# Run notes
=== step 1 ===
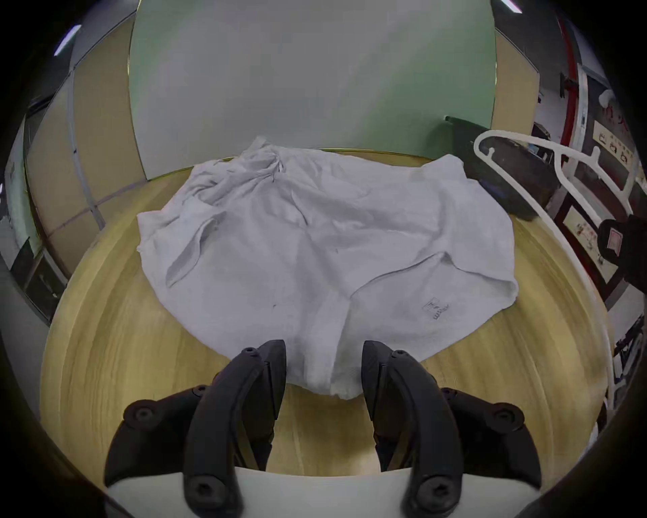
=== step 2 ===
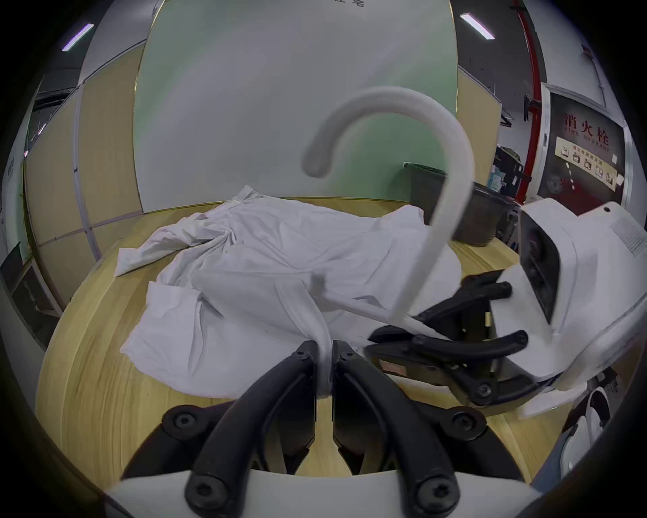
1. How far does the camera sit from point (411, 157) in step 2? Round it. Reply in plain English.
The camera depth at point (411, 157) in step 2 is 0.57 m.
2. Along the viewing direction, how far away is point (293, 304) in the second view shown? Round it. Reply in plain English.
Relative to the camera, point (293, 304) in the second view shown sits at a depth of 0.14 m.
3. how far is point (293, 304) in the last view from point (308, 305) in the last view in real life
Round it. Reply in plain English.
Between point (308, 305) in the last view and point (293, 304) in the last view, the distance is 0.01 m.
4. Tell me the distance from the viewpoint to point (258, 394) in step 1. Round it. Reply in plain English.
The estimated depth of point (258, 394) in step 1 from the camera is 0.07 m.
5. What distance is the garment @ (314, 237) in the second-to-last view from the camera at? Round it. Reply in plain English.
Measured from the camera, the garment @ (314, 237) in the second-to-last view is 0.19 m away.
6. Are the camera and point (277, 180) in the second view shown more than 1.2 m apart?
no
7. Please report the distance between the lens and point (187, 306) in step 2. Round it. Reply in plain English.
Point (187, 306) in step 2 has a depth from the camera of 0.17 m.
